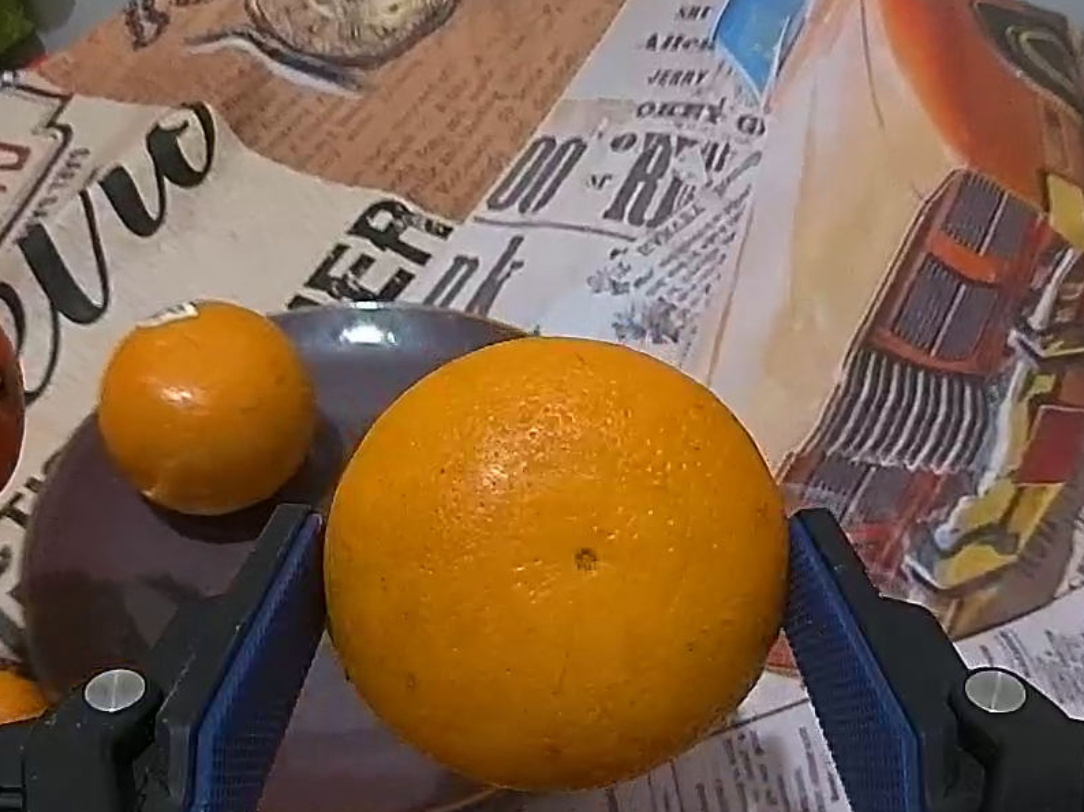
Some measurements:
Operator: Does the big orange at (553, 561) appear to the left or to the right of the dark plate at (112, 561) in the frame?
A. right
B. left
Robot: A
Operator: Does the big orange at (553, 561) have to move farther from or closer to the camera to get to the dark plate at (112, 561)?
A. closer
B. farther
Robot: B
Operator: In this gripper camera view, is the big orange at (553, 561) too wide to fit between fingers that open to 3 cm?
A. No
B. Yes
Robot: B
